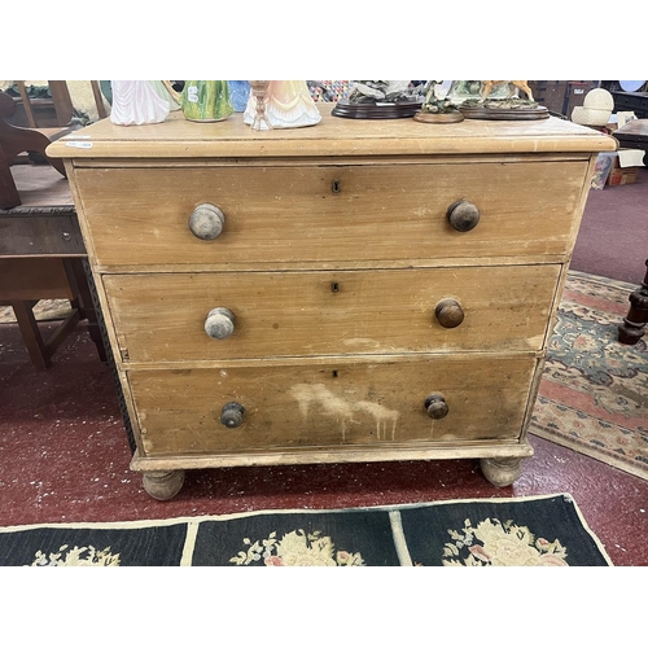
Input: In terms of distance to the camera, which is greater: the bun foot at [163, 484] or the ceramic figurine at [284, 106]? Reply in plain English.
Output: Looks like the bun foot.
Input: In the real world, how wide is the antique wooden furniture at [328, 284], in centimetres? No need to be exact. Reply in plain English.
Output: Approximately 92 centimeters.
Input: Quick check: width of the bun foot at [163, 484], in centimetres? No need to be exact. Reply in plain English.
Output: It measures about 9 centimeters.
